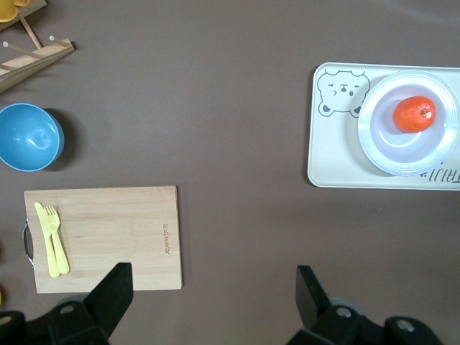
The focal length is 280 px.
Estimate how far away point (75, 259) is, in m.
0.62
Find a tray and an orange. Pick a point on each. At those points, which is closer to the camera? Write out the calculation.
Tray: at (339, 163), depth ≈ 61.6 cm
Orange: at (414, 115), depth ≈ 55.2 cm
Comparison: 55.2 < 61.6
Closer: orange
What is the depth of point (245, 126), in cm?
60.5
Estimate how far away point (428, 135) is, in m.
0.61
